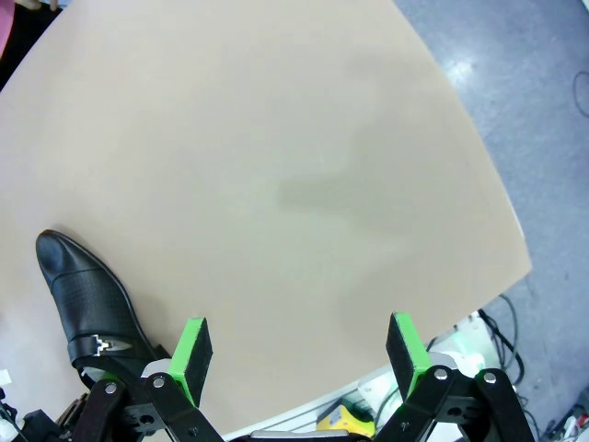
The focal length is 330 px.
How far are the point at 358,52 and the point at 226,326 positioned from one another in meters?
0.32

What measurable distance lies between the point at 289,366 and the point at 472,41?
1323 millimetres

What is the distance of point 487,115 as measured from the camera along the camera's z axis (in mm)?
1106

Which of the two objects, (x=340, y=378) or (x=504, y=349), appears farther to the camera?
(x=504, y=349)

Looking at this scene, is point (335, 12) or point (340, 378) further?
point (340, 378)

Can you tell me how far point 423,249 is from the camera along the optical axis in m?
0.33

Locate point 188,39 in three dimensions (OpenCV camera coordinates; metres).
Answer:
(-0.108, -0.191, 0.289)

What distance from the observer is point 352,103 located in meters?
0.30

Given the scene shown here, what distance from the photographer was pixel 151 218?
33.8 cm

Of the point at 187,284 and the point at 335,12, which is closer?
the point at 335,12

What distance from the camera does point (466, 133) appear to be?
29.8 cm

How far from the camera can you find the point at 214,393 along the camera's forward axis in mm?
393

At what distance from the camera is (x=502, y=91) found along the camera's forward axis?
1.07 m

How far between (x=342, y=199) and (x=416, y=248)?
0.09m

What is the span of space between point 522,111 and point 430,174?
118.4 cm

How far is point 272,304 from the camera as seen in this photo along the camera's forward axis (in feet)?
1.16

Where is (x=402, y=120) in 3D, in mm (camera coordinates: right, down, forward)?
(104, -104, 300)

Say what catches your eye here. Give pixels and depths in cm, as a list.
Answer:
- shoe (83, 296): 31.5 cm
